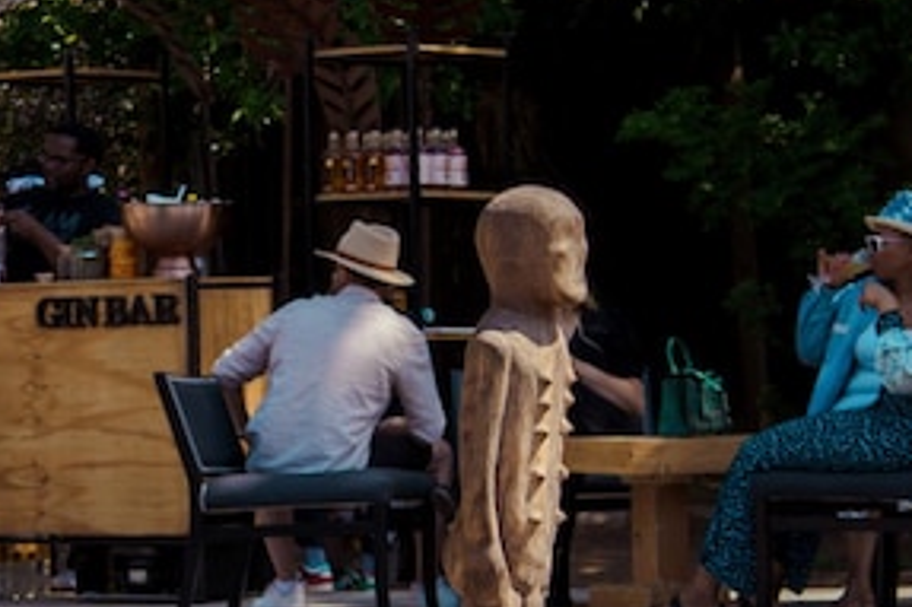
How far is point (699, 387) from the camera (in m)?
13.42
